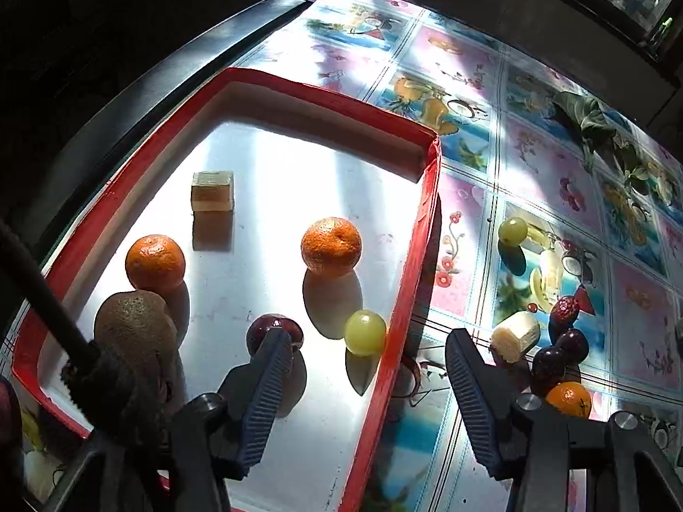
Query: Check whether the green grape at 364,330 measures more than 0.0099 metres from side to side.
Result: yes
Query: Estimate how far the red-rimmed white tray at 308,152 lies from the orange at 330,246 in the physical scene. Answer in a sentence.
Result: The orange at 330,246 and the red-rimmed white tray at 308,152 are 0.11 metres apart.
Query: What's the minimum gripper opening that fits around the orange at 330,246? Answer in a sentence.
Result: To grasp the orange at 330,246, the gripper must open about 0.03 metres.
